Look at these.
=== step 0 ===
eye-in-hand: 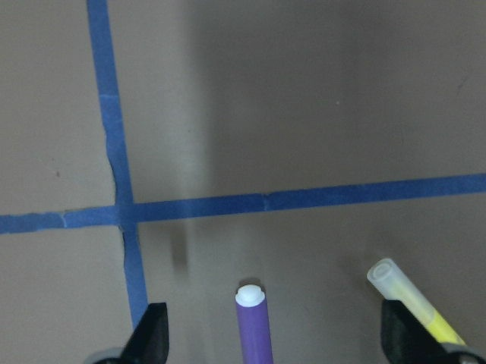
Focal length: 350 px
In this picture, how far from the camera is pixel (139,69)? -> Roughly 168 millimeters
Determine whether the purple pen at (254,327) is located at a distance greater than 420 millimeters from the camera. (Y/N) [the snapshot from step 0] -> N
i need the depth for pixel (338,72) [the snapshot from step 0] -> Roughly 170 millimeters
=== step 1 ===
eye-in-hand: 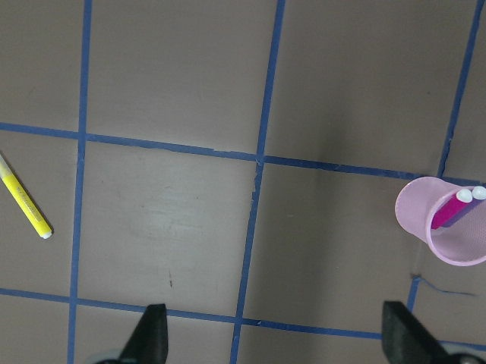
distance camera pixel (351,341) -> Roughly 515 millimeters
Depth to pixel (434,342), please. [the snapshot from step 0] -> Roughly 111 millimeters
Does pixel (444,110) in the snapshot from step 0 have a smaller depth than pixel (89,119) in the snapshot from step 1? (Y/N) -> Y
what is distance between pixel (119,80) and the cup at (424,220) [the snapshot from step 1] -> Roughly 407 millimeters
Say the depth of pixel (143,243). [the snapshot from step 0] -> Roughly 182 millimeters
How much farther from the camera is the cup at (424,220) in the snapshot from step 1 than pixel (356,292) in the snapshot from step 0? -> 198 millimeters
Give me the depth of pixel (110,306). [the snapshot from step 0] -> Roughly 187 millimeters
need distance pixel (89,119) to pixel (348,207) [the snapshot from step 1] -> Roughly 368 millimeters
